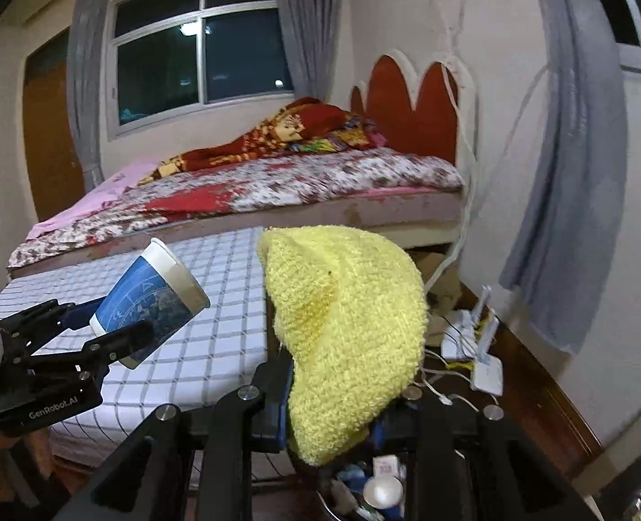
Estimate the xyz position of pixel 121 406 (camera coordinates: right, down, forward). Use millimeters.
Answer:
(-255, 183, 247)

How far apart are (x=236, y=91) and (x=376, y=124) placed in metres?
1.192

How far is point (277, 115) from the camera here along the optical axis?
66.96 inches

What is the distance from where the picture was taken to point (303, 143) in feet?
4.742

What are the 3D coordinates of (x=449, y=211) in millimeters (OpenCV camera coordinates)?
(463, -180, 907)

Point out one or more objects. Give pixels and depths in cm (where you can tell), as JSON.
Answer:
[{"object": "yellow cloth", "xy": [350, 340], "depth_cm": 7.9}, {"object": "trash bin", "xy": [368, 497]}]

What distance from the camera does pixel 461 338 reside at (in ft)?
2.711

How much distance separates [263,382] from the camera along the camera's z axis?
0.287ft

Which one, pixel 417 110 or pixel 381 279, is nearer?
pixel 381 279

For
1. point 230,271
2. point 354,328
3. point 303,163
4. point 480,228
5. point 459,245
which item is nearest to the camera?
point 354,328

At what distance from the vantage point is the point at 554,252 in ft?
1.396

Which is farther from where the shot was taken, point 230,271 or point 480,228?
point 480,228

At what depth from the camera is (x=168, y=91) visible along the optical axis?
1681mm

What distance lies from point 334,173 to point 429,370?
26.91 inches

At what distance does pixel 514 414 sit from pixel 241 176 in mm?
1226

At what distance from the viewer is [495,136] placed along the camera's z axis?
71.1 centimetres

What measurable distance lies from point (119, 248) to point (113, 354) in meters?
0.789

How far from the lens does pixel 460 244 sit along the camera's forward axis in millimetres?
996
